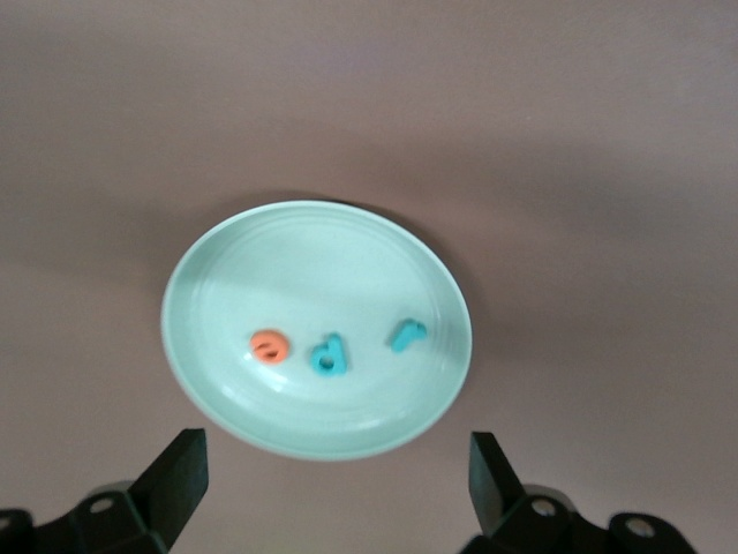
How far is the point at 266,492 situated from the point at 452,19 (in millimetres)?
388

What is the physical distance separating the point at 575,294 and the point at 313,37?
0.728ft

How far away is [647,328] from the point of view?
29.9 centimetres

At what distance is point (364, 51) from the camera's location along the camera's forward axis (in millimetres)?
234

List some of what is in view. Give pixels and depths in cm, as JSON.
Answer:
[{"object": "whole green plate", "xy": [231, 290], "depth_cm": 29.3}]

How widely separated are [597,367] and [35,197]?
1.292ft

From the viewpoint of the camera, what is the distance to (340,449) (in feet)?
1.099

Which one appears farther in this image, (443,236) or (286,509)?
(286,509)

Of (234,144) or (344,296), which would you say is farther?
(344,296)

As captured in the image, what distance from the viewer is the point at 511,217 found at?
27.0 centimetres

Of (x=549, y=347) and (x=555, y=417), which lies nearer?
(x=549, y=347)

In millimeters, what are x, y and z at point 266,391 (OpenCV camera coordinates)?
(-78, 84, 331)

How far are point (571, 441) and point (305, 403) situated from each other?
0.689 feet

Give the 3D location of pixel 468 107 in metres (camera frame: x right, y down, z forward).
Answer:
(0.053, -0.094, 0.244)

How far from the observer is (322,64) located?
0.238 metres

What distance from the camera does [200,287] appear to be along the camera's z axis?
285 millimetres

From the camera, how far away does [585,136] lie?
247 millimetres

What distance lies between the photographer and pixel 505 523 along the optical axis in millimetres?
100
